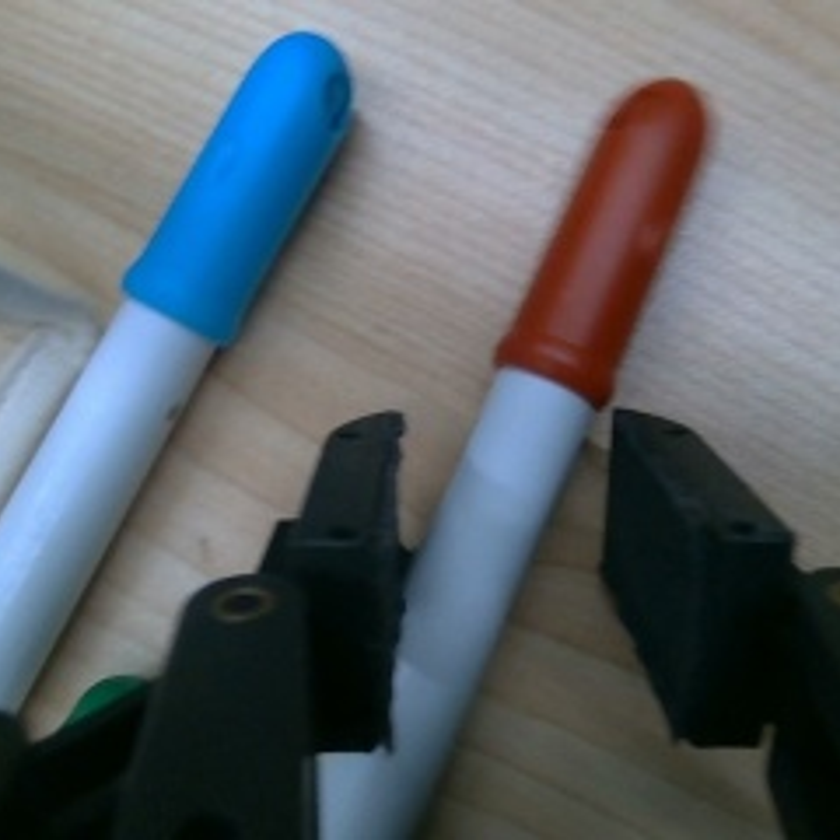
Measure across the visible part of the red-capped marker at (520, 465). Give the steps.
Physical size ≈ 1.3 cm
Opposite edges: (469, 444), (559, 482)
Size in the image = sqrt((559 - 469)^2 + (482 - 444)^2) = 98 px
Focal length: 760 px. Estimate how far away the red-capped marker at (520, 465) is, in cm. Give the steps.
Depth = focal length * physical size / size in the image = 760 * 1.3 / 98 = 10.1 cm
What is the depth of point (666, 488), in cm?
7.4
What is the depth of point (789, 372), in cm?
11.1
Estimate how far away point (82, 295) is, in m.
0.12
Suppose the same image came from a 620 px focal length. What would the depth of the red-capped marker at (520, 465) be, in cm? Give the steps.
Depth = focal length * physical size / size in the image = 620 * 1.3 / 98 = 8.2 cm
